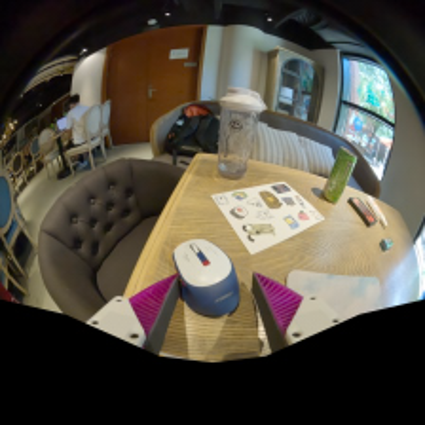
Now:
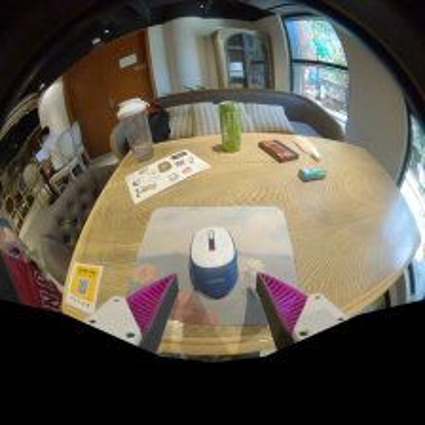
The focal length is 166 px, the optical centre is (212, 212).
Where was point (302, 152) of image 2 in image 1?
[374, 216]
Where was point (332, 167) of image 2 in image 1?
[391, 236]
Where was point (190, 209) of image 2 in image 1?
[328, 277]
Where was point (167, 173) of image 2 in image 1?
[281, 213]
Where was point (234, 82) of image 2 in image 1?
[281, 107]
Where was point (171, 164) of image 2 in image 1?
[278, 199]
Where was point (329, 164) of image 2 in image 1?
[391, 233]
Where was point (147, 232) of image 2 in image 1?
hidden
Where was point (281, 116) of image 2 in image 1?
[331, 160]
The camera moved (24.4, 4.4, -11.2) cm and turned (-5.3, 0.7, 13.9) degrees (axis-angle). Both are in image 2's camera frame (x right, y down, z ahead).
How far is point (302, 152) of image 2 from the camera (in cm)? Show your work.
In image 1: (374, 216)
Lens distortion: too large to triangulate
Estimated depth ~ 46.0 cm
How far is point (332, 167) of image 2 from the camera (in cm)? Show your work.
In image 1: (391, 236)
Lens distortion: too large to triangulate
Estimated depth ~ 39.6 cm
